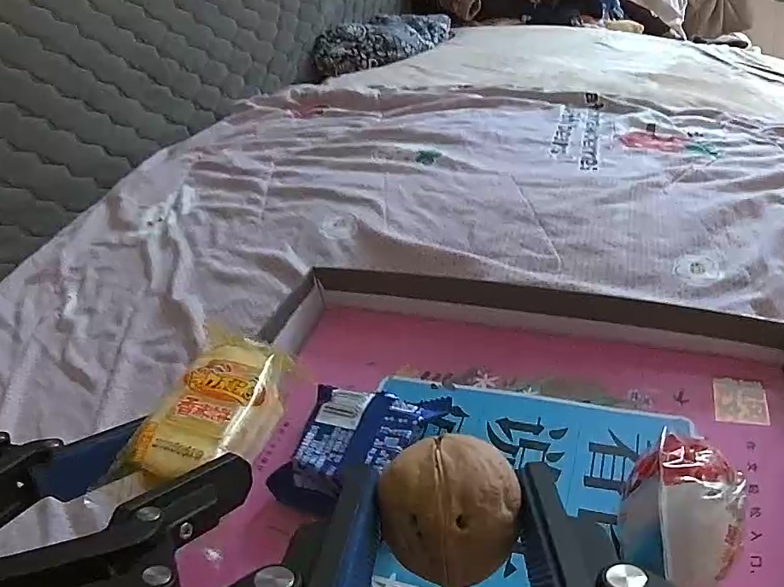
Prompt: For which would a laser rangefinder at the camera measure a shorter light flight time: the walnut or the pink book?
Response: the walnut

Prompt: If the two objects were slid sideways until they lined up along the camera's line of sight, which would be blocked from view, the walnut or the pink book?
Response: the pink book

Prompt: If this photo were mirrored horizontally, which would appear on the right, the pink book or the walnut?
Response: the walnut

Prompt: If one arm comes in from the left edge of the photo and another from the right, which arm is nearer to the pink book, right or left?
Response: right

